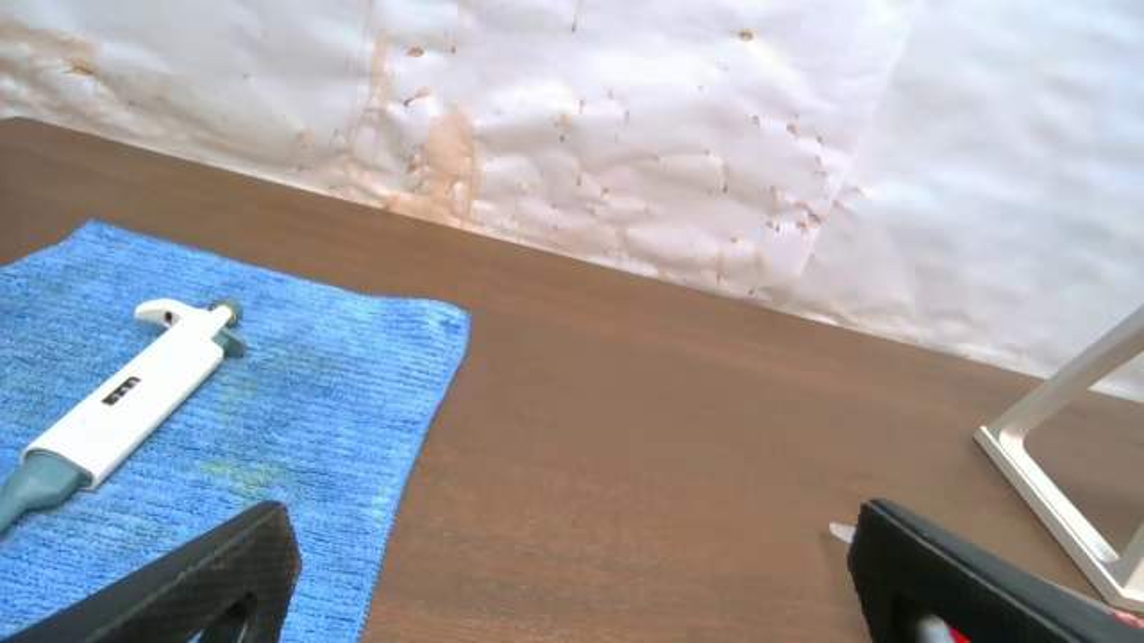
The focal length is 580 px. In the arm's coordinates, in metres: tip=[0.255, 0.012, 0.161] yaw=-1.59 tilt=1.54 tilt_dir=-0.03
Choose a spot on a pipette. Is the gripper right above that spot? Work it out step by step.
Pipette: pixel (126, 402)
Where the gripper would land: below the image
Error right in the image ~ -0.190 m
Error up in the image ~ 0.145 m
Image right, in the arm's axes = (cos(yaw), sin(yaw)) = (cos(-1.59), sin(-1.59)) = (-0.019, -1.000)
Image up, in the arm's axes = (-sin(yaw), cos(yaw)) = (1.000, -0.019)
Move = error right * image right + error up * image up = -0.190 * (-0.019, -1.000) + 0.145 * (1.000, -0.019) = (0.149, 0.187) m
Target = tip + move = (0.255, 0.012) + (0.149, 0.187) = (0.404, 0.199) m
Distance to move = sqrt(0.149**2 + 0.187**2) = 0.239 m
Lined up (within 0.02 m)? 0.239 >= 0.02, so no
